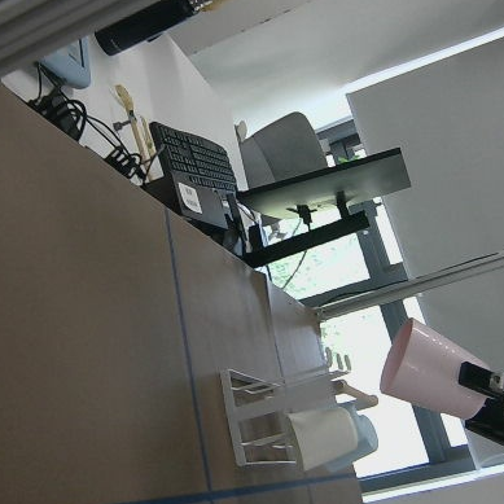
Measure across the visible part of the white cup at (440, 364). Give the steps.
Physical size ≈ 7.5 cm
Edges: (425, 407), (449, 341)
Size in the image = √((449 − 425)² + (407 − 341)²) = 70 px
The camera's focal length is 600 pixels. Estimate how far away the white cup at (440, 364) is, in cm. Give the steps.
Depth = focal length × physical size / size in the image = 600 × 7.5 / 70 = 64.3 cm
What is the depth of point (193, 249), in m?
0.946
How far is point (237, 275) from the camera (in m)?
1.106
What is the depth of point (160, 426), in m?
0.679
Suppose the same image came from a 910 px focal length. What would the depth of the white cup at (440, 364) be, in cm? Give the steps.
Depth = focal length × physical size / size in the image = 910 × 7.5 / 70 = 97.5 cm
